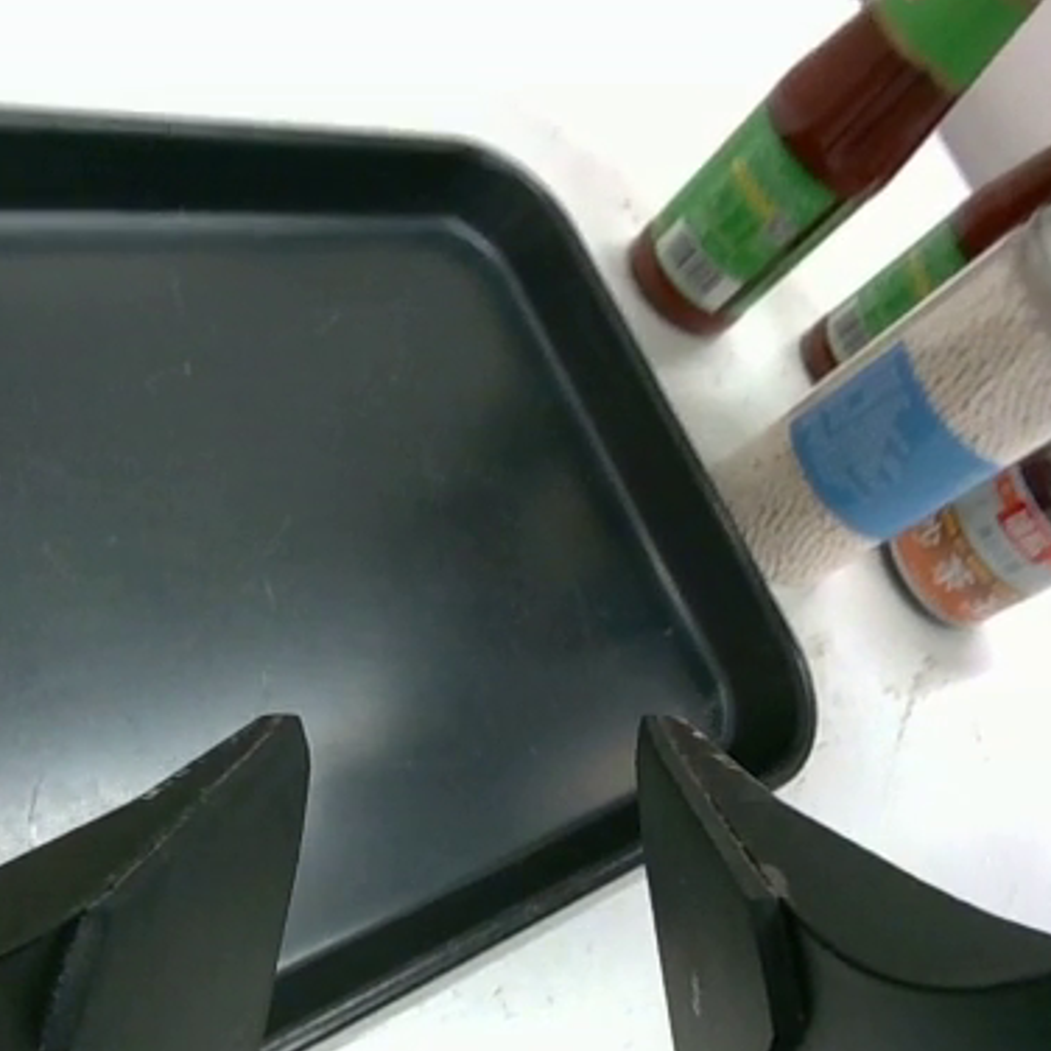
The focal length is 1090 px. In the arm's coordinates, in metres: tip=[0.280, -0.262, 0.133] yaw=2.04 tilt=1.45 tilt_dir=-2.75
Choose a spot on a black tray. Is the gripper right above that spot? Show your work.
Black tray: pixel (65, 448)
Going straight down, the gripper lands at: (188, 942)
Error right in the image ~ -0.050 m
Error up in the image ~ 0.114 m
Image right, in the arm's axes = (cos(yaw), sin(yaw)) = (cos(2.04), sin(2.04)) = (-0.452, 0.892)
Image up, in the arm's axes = (-sin(yaw), cos(yaw)) = (-0.892, -0.452)
Move = error right * image right + error up * image up = -0.050 * (-0.452, 0.892) + 0.114 * (-0.892, -0.452) = (-0.079, -0.096) m
Target = tip + move = (0.280, -0.262) + (-0.079, -0.096) = (0.201, -0.358) m
Length of the move = sqrt((-0.079)**2 + (-0.096)**2) = 0.124 m
Lined up (within 0.02 m)? 0.124 >= 0.02, so no
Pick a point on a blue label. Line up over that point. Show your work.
Blue label: pixel (879, 457)
Going straight down, the gripper lands at: (188, 942)
Error right in the image ~ 0.175 m
Error up in the image ~ 0.159 m
Image right, in the arm's axes = (cos(yaw), sin(yaw)) = (cos(2.04), sin(2.04)) = (-0.452, 0.892)
Image up, in the arm's axes = (-sin(yaw), cos(yaw)) = (-0.892, -0.452)
Move = error right * image right + error up * image up = 0.175 * (-0.452, 0.892) + 0.159 * (-0.892, -0.452) = (-0.221, 0.084) m
Target = tip + move = (0.280, -0.262) + (-0.221, 0.084) = (0.059, -0.178) m
Length of the move = sqrt((-0.221)**2 + 0.084**2) = 0.236 m
Lined up before moving (within 0.02 m)? 0.236 >= 0.02, so no
